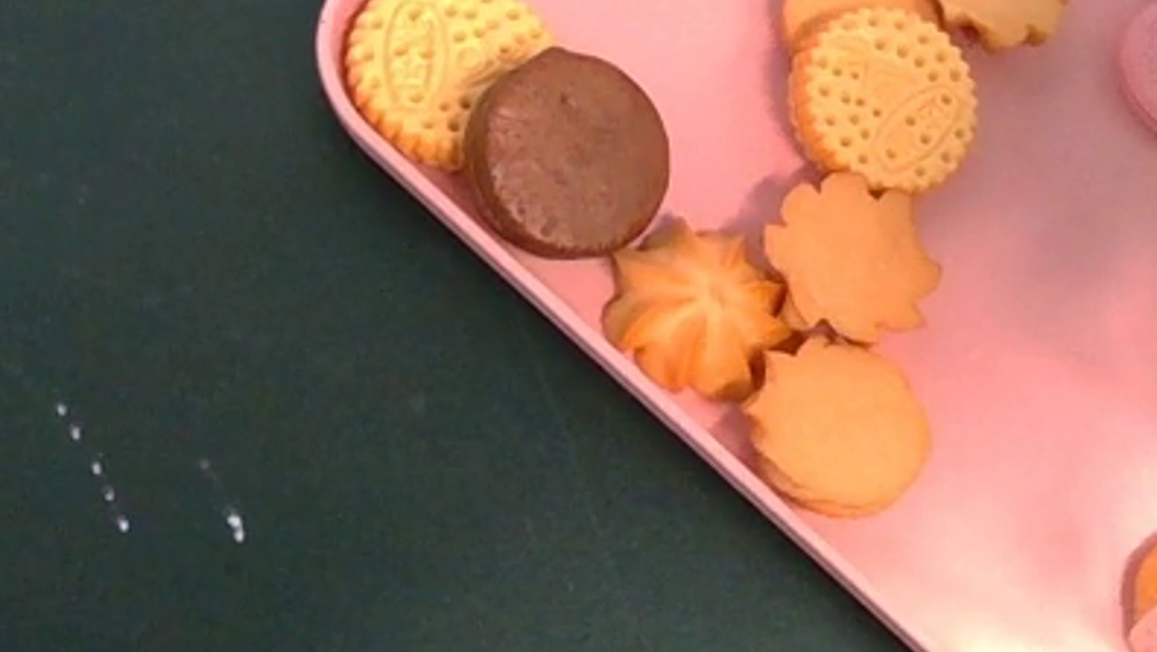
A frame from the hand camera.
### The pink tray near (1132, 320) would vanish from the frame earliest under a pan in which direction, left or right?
left

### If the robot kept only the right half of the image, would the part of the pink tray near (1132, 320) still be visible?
yes

